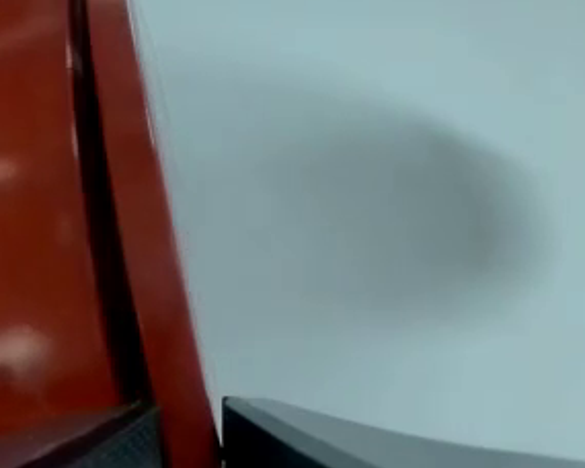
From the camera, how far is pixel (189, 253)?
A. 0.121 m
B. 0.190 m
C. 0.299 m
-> C.
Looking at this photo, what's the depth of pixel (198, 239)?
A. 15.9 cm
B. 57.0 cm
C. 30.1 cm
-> C.
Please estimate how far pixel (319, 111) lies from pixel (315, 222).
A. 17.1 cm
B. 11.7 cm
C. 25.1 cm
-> B.
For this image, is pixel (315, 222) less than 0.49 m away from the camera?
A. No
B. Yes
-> B.
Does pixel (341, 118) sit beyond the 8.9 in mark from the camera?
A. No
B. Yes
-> B.
